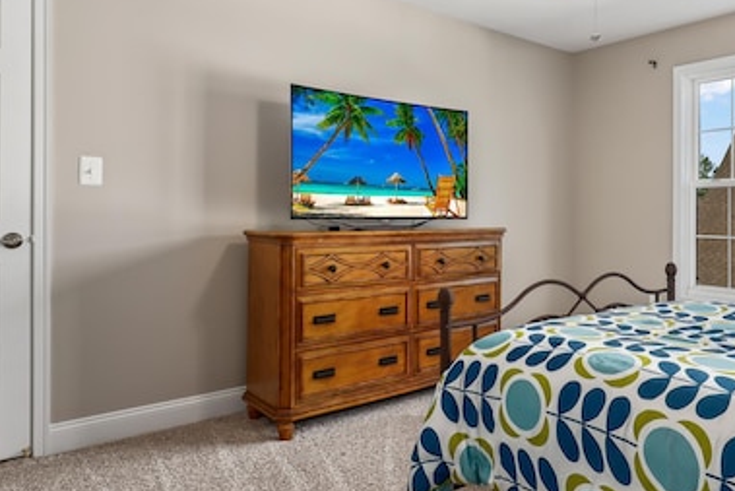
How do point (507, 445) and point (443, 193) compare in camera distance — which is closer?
point (507, 445)

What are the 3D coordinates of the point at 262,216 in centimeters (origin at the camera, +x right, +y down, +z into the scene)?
(-56, -17, 324)

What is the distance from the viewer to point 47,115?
2661mm

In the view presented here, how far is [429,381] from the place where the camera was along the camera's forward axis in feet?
10.8

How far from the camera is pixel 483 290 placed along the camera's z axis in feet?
11.4

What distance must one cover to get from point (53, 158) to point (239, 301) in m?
1.10

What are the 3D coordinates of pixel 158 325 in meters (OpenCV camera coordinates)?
(-1.00, 0.37, 2.98)

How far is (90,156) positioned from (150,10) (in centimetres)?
76

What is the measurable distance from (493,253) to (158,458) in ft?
6.75

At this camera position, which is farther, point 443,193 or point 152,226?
point 443,193

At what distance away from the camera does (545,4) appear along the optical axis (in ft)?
11.5

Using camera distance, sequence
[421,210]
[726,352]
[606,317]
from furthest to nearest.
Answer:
[421,210]
[606,317]
[726,352]

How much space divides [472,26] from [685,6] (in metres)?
1.42

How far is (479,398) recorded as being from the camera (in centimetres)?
183

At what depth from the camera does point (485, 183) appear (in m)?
4.10

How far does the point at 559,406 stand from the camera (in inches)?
63.6

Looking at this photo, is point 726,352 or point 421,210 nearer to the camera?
point 726,352

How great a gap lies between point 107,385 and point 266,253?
0.92 metres

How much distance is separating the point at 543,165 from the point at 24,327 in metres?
3.50

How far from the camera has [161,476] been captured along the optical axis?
2.52 meters

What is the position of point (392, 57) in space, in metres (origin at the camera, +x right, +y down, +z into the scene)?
(0.17, -1.21, 3.61)

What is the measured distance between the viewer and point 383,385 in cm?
313

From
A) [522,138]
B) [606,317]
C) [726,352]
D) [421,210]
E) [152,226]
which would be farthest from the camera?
[522,138]
